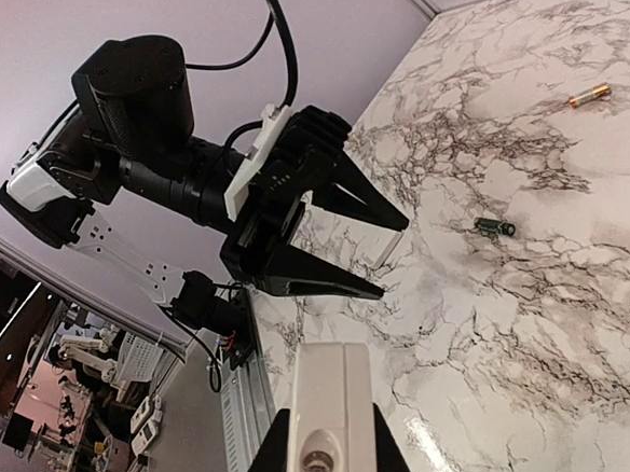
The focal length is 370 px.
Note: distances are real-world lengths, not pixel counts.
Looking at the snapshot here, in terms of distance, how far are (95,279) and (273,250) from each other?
0.756 meters

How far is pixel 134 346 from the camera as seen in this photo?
1005 millimetres

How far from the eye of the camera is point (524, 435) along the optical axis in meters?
0.186

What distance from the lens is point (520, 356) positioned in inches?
8.73

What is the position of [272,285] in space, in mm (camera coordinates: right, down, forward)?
(-27, 31, 231)

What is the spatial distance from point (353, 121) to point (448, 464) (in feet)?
2.331

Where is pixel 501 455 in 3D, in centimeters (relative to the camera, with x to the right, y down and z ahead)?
(12.0, 14.2, 19.1)

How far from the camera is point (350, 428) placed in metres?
0.061

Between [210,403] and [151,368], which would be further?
[151,368]

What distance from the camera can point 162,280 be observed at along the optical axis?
1.774ft

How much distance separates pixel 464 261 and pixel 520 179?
93 mm

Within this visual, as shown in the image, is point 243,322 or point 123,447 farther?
point 123,447

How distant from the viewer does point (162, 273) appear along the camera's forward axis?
542 millimetres

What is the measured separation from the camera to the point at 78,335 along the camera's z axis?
1222 mm

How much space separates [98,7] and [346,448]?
0.849 meters

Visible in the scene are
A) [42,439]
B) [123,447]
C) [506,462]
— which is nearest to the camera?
[506,462]

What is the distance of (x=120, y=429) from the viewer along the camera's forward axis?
9.098ft

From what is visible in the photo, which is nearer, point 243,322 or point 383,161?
point 383,161

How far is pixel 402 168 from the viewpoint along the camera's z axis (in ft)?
1.588

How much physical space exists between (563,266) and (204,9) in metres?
0.749

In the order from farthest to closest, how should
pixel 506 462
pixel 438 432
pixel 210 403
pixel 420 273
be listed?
pixel 210 403 > pixel 420 273 > pixel 438 432 > pixel 506 462

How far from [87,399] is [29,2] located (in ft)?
11.478

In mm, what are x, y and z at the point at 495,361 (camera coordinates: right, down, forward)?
(130, 91, 237)
